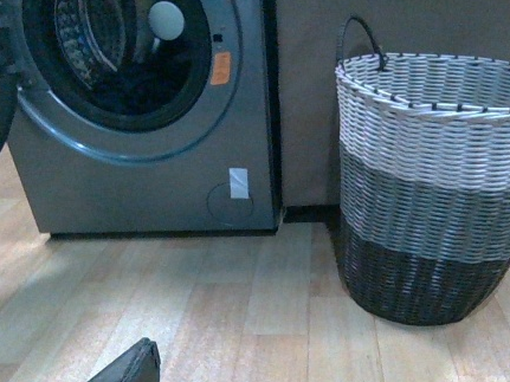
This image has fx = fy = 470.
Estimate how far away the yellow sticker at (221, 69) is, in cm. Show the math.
Real size ≈ 5.9 cm
Endpoints: (220, 84), (223, 52)
Size in pixels = √((223 − 220)² + (84 − 52)²) = 32 px
Distance = focal length × real size / size in pixels = 470 × 5.9 / 32 = 86.7 cm
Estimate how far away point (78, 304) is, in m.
0.982
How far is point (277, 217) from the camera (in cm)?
114.1
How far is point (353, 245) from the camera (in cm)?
89.6
